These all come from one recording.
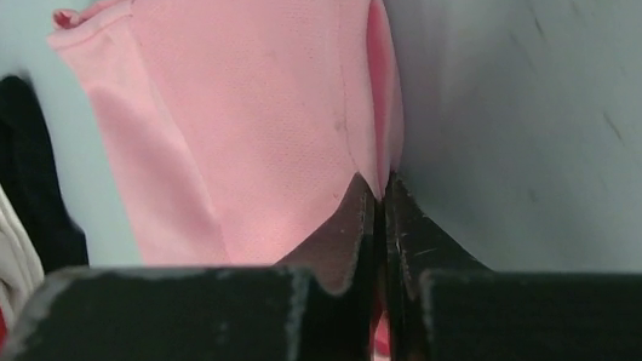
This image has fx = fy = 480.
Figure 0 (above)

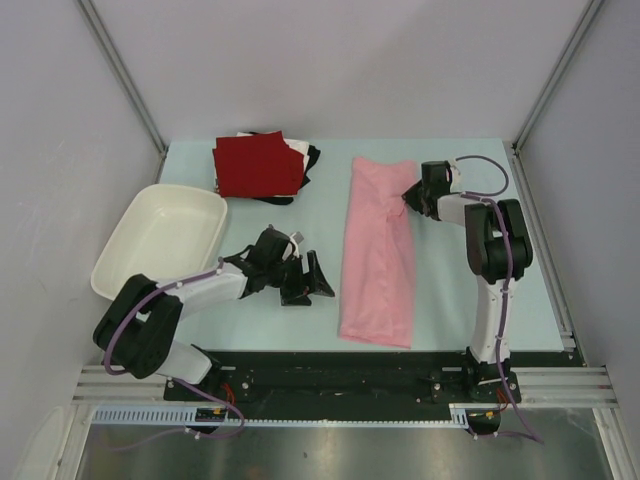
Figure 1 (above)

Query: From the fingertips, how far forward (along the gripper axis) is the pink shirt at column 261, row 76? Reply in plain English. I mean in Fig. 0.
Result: The forward offset of the pink shirt at column 261, row 76 from the gripper's fingertips along the tool axis is 4 cm.
